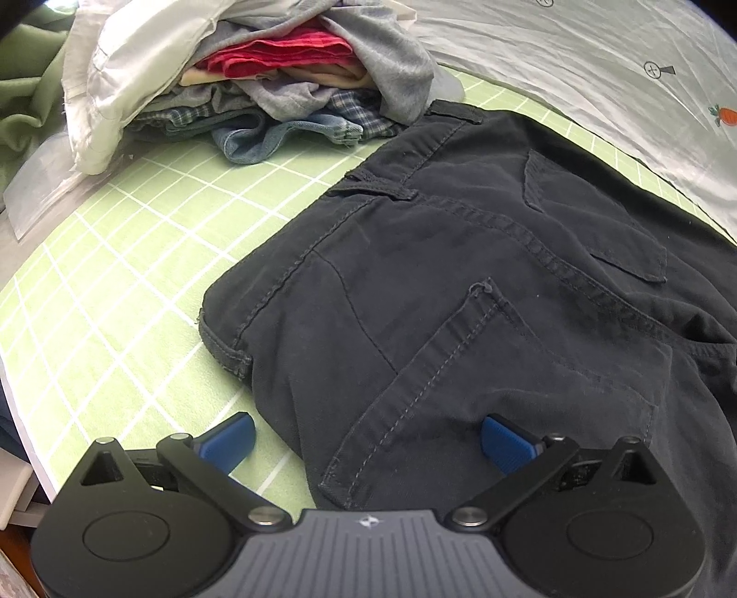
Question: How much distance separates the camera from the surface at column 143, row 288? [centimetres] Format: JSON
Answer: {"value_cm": 19.3}

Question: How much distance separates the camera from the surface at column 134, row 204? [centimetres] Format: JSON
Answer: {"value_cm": 23.7}

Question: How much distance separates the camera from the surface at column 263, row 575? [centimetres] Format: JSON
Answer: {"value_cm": 4.4}

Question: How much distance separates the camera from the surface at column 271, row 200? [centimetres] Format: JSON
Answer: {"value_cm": 23.5}

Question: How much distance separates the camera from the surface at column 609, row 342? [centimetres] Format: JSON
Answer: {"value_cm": 16.7}

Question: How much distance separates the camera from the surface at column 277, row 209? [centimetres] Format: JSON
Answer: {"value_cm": 22.9}

